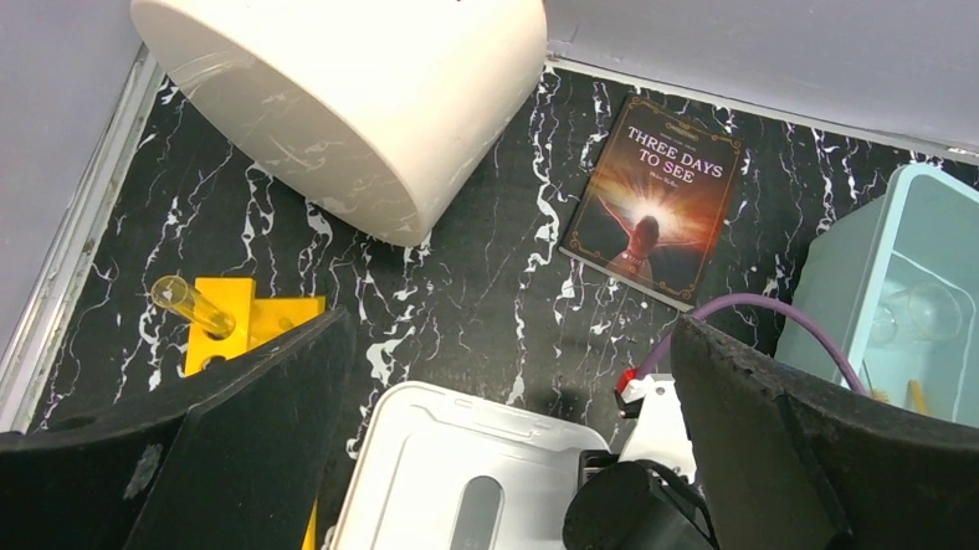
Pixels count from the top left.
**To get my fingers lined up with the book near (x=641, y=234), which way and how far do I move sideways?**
Right: 13.0 cm.

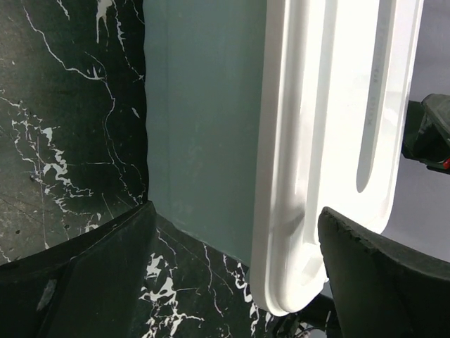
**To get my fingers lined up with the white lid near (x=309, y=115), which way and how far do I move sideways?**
Right: 3.4 cm.

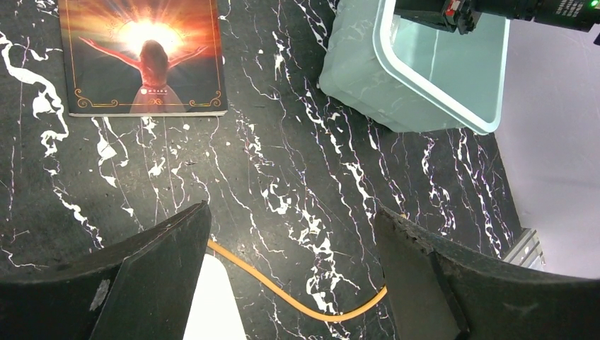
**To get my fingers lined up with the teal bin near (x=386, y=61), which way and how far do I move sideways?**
Right: 8.9 cm.

